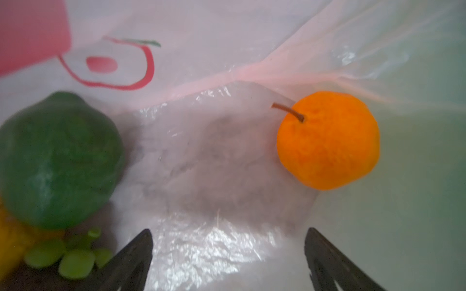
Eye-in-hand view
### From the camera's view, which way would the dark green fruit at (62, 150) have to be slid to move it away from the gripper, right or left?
left

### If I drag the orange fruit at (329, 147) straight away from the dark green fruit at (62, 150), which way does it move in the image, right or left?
right

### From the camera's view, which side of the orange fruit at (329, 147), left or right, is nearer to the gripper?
left

